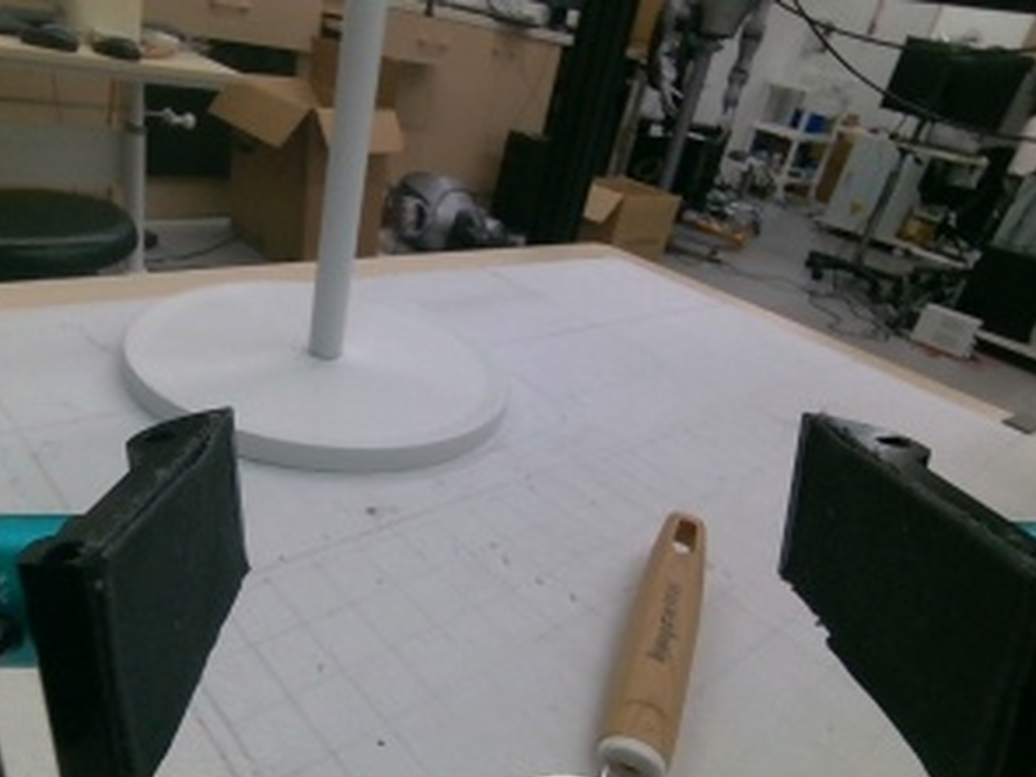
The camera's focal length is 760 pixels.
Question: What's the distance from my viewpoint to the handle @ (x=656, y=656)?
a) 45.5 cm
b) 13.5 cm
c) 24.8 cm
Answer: c) 24.8 cm

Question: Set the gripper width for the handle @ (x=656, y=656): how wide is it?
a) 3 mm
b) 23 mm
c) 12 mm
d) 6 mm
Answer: b) 23 mm

